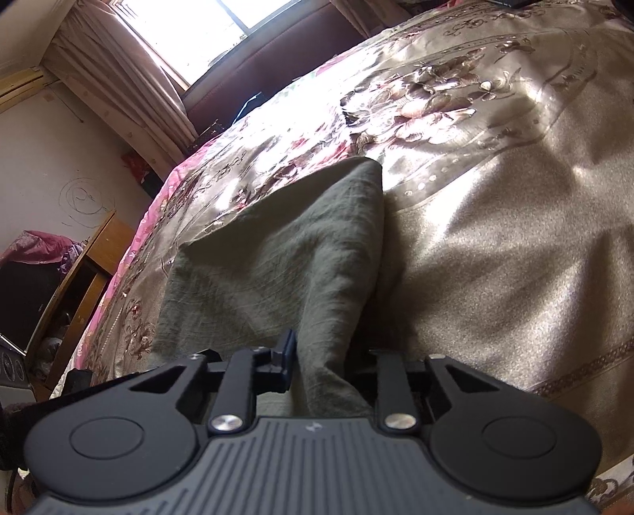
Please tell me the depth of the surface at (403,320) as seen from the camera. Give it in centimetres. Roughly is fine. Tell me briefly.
The z-distance from the camera to the surface at (403,320) is 14 cm.

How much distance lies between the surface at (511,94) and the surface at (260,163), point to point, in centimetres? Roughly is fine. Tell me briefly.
As the crow flies, the surface at (511,94) to the surface at (260,163) is 41 cm.

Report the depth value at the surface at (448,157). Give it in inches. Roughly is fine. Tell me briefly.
Looking through the camera, the surface at (448,157) is about 7 in away.

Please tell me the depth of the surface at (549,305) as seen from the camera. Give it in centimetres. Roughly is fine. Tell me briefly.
In this image, the depth of the surface at (549,305) is roughly 9 cm.

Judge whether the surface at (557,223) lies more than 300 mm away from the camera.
No.

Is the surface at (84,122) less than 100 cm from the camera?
No.

